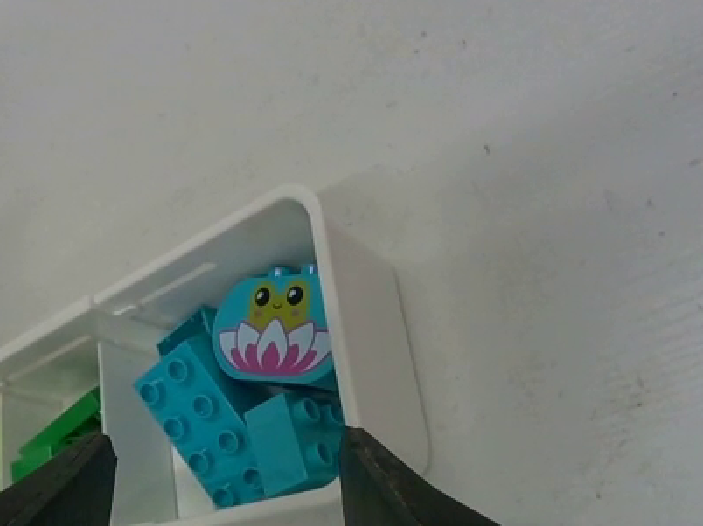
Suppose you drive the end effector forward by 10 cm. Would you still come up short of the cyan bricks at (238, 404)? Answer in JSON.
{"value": false}
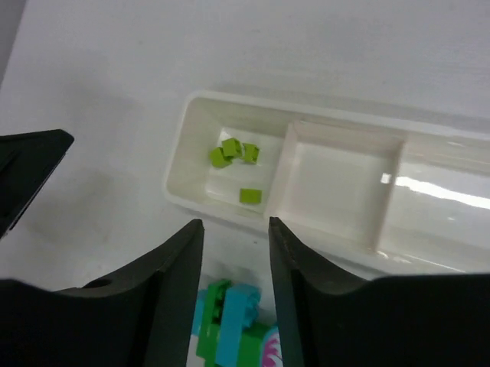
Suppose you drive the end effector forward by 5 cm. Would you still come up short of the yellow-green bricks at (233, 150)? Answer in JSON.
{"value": true}
